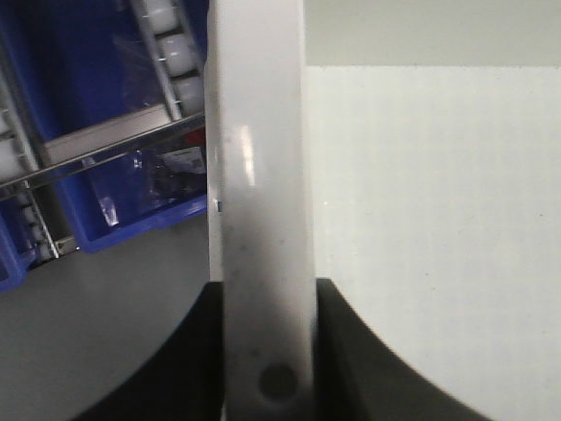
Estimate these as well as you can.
Operator: Kindly provide the distance between pixel (262, 104) and pixel (409, 194). I need it in mm.
Robot: 221
Operator: For the log: distance between pixel (251, 375) and pixel (449, 376), in mm?
Robot: 276
Operator: Which sits further from the lens, pixel (100, 76) or pixel (556, 411)?
Robot: pixel (100, 76)
Operator: How far back from the lens is pixel (262, 104), in mm?
Robot: 92
Operator: Say whether pixel (409, 194) sits closer to the lens than pixel (251, 375) does.
Robot: No.
Operator: For this image, determine the depth of pixel (449, 376). I need it in mm.
Robot: 323
Operator: Guess how far pixel (496, 387) is from the lens. I need it in mm.
Robot: 316
